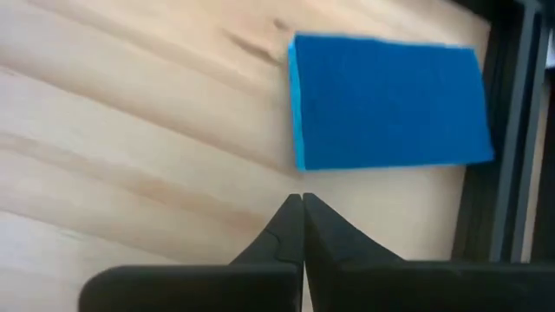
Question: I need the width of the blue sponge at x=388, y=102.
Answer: roughly 2.5 inches

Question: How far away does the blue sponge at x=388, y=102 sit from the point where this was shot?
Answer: roughly 5.5 inches

